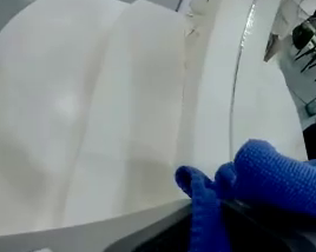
Question: Depth-wise, which is further back, the spot at pixel (118, 8) or the spot at pixel (139, 231)?
Answer: The spot at pixel (118, 8) is more distant.

Question: what depth is the spot at pixel (209, 214) at
(in millimeters)
Answer: I'd estimate 89 mm.

Question: please estimate depth for the spot at pixel (251, 205)
(in millimeters)
Answer: Maybe 80 mm.

Question: Need depth of the spot at pixel (177, 216) from the camera. (in millimeters)
Answer: The camera is 88 mm from the spot at pixel (177, 216).

Question: Is distance camera to the spot at pixel (271, 187) smaller than 200 mm? True or false?
Answer: True

Question: From where this photo was taken, how far away is the spot at pixel (92, 8)? (in millimeters)
Answer: Close to 410 mm.

Question: Measure the spot at pixel (139, 231) to the spot at pixel (177, 216), straight line. (in millimeters)
Answer: It's about 22 mm.

